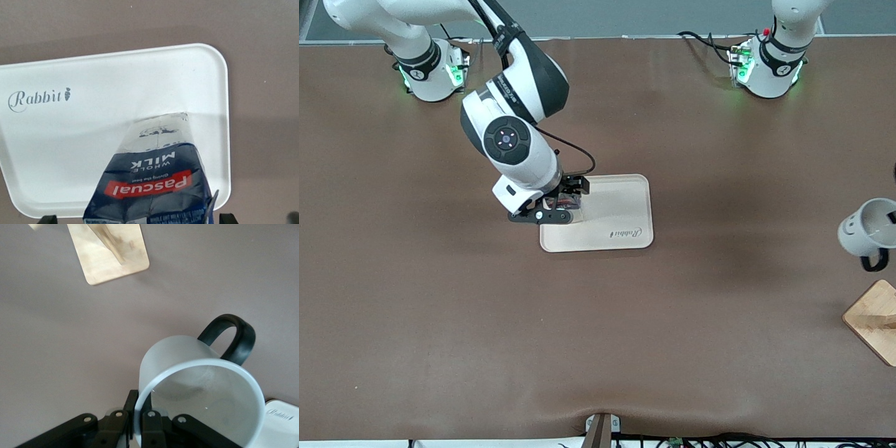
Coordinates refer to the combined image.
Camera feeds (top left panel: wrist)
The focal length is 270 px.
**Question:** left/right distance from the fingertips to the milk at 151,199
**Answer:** Probably 0.008 m right.

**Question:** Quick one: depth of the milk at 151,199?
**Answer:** Roughly 0.161 m.

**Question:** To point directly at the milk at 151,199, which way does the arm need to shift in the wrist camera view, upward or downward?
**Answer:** Up from the camera's view.

